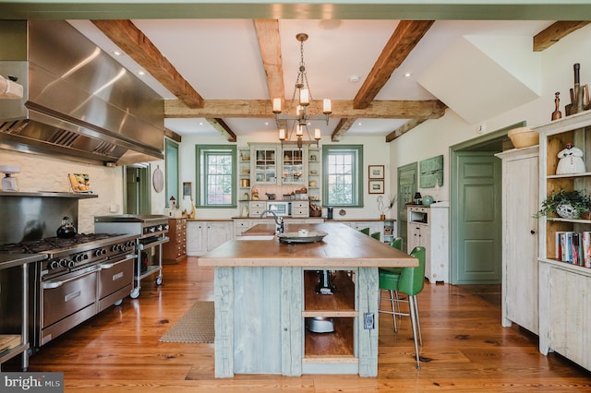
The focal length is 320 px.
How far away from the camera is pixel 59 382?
2195mm

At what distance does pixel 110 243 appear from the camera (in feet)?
11.2

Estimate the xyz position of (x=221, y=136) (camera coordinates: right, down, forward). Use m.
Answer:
(-1.79, -1.45, 7.66)

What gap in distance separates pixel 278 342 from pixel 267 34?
8.32ft

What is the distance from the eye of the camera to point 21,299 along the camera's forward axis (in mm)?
2375

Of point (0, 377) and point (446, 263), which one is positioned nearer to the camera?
point (0, 377)

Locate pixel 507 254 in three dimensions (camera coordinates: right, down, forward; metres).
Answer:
(2.16, 0.59, 3.24)

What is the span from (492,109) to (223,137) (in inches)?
222

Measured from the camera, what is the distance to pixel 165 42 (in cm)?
315

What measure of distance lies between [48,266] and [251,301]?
5.64 ft

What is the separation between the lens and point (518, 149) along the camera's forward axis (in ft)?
9.89

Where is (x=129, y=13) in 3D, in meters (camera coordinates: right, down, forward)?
(-1.11, -1.23, 2.13)

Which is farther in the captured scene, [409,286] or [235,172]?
[235,172]

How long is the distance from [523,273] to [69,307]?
165 inches

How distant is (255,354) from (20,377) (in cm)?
157

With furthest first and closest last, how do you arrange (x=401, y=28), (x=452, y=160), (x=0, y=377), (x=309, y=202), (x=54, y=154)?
(x=309, y=202)
(x=452, y=160)
(x=54, y=154)
(x=401, y=28)
(x=0, y=377)

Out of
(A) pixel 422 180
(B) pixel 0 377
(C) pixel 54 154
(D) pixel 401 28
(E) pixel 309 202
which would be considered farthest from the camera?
(E) pixel 309 202

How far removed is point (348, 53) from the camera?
3391 millimetres

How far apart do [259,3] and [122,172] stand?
3849 mm

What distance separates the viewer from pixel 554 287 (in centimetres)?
257

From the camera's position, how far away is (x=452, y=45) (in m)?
3.26

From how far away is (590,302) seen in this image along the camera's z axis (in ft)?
7.45

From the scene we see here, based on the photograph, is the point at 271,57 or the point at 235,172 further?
the point at 235,172
